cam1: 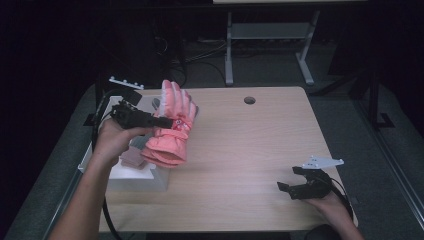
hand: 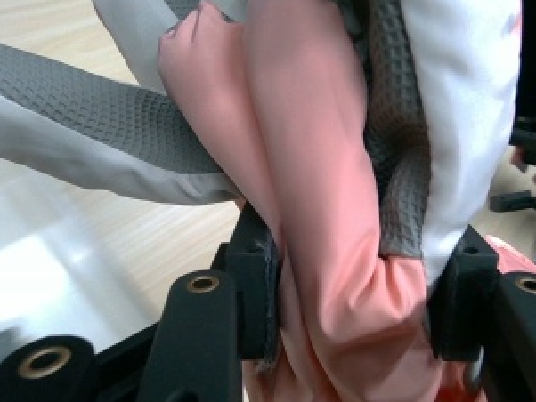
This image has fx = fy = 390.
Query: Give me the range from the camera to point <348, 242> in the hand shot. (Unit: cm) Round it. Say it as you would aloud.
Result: seven centimetres
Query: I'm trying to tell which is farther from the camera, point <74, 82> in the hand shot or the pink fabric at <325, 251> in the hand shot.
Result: point <74, 82> in the hand shot
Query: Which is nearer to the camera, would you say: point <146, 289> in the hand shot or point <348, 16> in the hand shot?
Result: point <348, 16> in the hand shot
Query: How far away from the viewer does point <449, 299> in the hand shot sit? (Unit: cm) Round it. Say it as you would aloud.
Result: seven centimetres
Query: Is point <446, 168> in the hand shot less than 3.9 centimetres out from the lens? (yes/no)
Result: no
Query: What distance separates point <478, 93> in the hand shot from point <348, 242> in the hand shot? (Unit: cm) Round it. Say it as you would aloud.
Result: three centimetres
